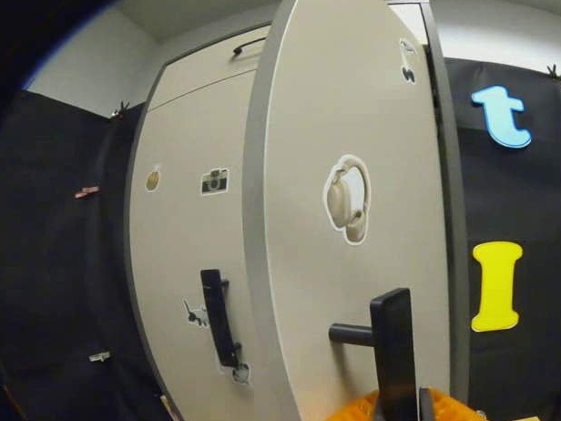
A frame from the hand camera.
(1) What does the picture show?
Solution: It shows a close, tilted view of a light-coloured cabinet decorated with stickers, against a dark backdrop.
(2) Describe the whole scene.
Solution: A pale cabinet with black handles stands in front of dark, curtain-like material, with several small stickers on its doors. On the right, a blue letter and a yellow letter are attached to the dark backdrop. Something bright orange shows at the bottom edge, near one of the handles.
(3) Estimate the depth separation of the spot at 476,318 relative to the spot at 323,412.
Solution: 534 mm.
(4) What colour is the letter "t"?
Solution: The letter "t" is blue.
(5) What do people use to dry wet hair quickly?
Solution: A hair dryer
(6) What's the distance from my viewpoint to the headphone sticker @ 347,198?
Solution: 159 mm.
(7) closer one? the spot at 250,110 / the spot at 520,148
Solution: The spot at 250,110.
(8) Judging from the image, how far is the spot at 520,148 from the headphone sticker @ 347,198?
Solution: 833 mm.
